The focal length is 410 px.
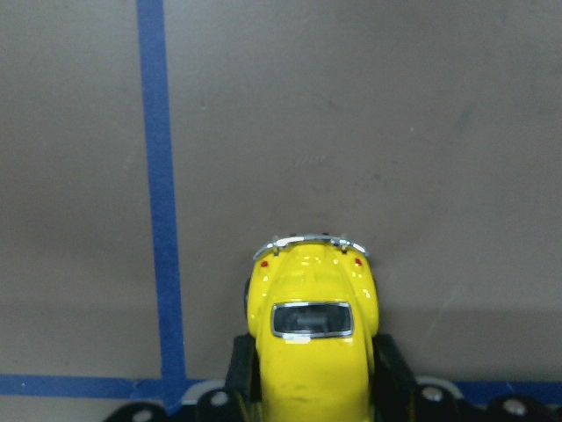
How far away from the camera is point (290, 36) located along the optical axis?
5.87 inches

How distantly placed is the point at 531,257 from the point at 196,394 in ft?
0.425

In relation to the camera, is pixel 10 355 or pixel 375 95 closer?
pixel 375 95

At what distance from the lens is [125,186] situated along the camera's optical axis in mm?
161

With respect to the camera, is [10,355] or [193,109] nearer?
[193,109]

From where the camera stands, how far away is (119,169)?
16.0 centimetres

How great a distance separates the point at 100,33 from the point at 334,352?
14.1 centimetres

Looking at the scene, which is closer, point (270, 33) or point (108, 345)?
point (270, 33)

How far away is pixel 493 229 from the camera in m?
0.154

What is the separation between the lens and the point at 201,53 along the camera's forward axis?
152mm

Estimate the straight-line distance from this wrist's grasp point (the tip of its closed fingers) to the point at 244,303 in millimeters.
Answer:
34

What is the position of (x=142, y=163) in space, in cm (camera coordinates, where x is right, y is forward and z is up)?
(-5.5, 15.9, 1.8)

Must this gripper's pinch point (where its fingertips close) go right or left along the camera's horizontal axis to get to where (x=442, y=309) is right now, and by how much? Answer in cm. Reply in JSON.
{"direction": "right", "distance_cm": 5.0}

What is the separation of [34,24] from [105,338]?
0.419 feet

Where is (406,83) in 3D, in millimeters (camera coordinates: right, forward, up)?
(45, 149, 47)

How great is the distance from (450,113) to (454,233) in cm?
4.5

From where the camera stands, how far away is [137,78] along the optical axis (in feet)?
0.508

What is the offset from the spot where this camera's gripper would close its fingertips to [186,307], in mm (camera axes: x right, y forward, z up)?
(-51, 7, 18)

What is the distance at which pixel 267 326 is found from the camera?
0.130 meters

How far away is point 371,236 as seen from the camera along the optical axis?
15.7cm

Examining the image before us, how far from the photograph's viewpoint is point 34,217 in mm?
166

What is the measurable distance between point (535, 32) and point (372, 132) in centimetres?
6.6

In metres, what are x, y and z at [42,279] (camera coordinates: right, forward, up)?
(-0.100, 0.169, -0.028)

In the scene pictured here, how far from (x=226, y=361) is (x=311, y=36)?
0.132m
